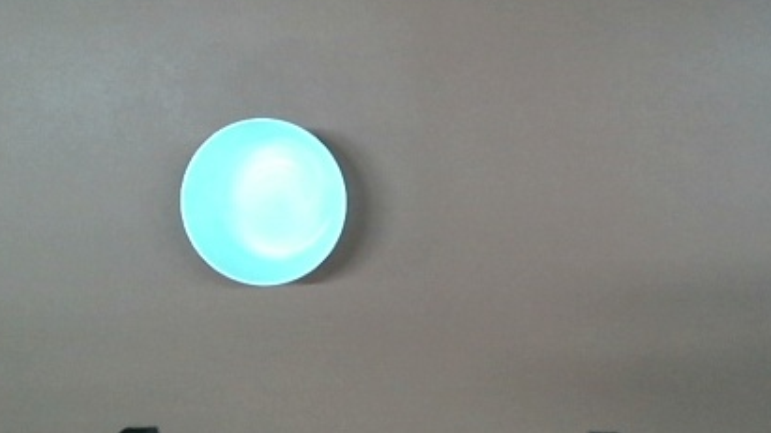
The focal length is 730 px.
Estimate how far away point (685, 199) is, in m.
0.550
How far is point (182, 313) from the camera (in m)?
0.567
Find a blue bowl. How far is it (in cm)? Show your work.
Pixel: (263, 182)
Edges: (263, 119), (263, 285)
Size in the image = 285 - 119 = 166 px
True size ≈ 12.3 cm
Depth = focal length * true size / size in the image = 730 * 12.3 / 166 = 54.1 cm
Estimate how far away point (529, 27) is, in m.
0.552
